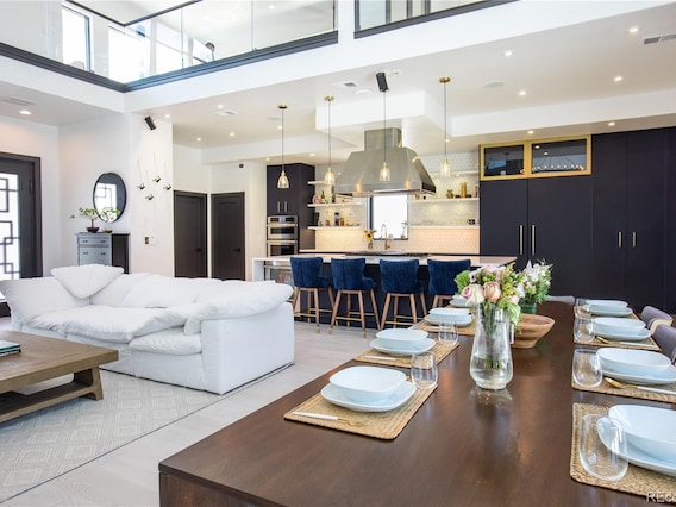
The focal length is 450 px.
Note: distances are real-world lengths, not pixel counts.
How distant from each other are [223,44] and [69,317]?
4029mm

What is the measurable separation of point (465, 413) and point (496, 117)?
6.63m

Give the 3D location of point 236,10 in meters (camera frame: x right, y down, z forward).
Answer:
(-1.36, -3.25, 6.01)

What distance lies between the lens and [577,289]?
7333 millimetres

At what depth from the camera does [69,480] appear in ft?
7.55

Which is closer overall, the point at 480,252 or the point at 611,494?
the point at 611,494

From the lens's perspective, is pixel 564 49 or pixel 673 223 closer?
pixel 564 49

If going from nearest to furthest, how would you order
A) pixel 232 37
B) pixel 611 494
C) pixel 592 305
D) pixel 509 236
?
1. pixel 611 494
2. pixel 592 305
3. pixel 232 37
4. pixel 509 236

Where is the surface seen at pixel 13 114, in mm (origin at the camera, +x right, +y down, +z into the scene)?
(-4946, -2116, 6905)

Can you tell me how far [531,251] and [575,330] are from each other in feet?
19.6

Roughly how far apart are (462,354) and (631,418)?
29.6 inches

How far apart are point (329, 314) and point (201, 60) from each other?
13.2 ft

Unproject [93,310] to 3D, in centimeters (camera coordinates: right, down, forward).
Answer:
(-251, 58, 463)

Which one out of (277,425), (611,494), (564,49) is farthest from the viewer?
(564,49)

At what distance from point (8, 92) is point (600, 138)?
28.1 ft

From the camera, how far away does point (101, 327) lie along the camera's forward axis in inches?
155

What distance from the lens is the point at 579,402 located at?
4.24 feet

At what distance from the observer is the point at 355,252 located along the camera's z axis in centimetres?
822

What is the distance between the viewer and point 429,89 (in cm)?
573

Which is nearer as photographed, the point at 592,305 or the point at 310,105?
the point at 592,305

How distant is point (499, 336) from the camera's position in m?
1.38

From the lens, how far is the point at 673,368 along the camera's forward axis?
1.47 metres

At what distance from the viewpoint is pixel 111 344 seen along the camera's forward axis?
397 cm
